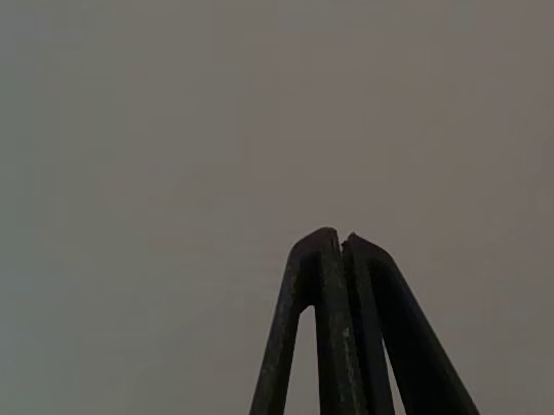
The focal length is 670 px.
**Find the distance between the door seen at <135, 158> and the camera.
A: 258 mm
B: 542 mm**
B

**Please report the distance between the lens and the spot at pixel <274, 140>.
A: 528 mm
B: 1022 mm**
A

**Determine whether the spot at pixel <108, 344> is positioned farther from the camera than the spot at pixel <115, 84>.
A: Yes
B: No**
A

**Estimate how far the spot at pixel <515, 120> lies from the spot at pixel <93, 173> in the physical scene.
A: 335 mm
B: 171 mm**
A

